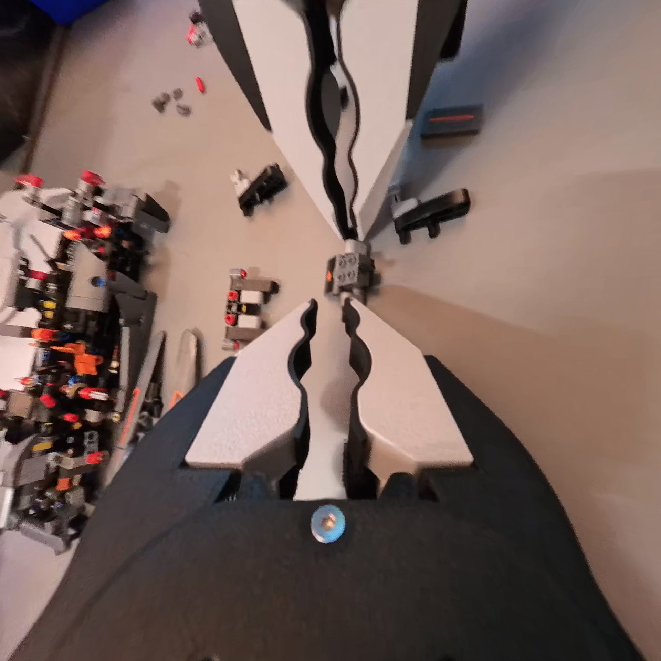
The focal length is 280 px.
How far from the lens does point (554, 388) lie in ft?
0.427

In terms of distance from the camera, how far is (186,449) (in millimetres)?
65

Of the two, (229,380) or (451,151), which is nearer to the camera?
(229,380)

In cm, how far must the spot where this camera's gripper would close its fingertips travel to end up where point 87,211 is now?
24.4

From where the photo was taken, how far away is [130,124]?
27.8 centimetres

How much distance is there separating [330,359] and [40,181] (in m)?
0.273

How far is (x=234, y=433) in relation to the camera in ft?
0.226

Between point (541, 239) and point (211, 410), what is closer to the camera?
point (211, 410)

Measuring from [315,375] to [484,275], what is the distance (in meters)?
0.111

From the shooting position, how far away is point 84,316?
0.212m

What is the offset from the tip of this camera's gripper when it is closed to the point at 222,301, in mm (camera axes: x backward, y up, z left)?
(-54, 6, 80)

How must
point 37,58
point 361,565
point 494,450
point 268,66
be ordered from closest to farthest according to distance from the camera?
1. point 361,565
2. point 494,450
3. point 268,66
4. point 37,58

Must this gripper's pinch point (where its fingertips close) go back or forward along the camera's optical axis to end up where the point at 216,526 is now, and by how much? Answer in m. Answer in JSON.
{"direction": "back", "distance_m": 0.103}

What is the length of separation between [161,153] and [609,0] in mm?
320

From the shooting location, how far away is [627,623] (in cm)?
11.1

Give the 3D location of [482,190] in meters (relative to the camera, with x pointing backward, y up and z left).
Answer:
(-0.154, 0.078, -0.084)

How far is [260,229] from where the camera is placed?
0.203 metres

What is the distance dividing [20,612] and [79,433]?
17.5 centimetres

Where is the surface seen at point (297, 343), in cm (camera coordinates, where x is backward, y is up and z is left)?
(-10.1, -0.5, 1.2)

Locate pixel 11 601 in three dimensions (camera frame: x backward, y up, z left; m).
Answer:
(-0.236, -0.231, 0.272)

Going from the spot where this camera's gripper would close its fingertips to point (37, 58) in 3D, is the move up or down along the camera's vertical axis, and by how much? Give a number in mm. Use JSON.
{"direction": "up", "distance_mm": 327}

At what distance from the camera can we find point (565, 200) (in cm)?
14.0

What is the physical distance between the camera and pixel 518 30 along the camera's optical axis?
0.160 meters

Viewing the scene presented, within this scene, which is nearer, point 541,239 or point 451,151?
point 541,239

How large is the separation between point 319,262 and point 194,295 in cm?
10.6

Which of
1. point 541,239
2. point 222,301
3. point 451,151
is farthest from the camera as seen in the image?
point 222,301

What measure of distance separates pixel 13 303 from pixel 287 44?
0.276m
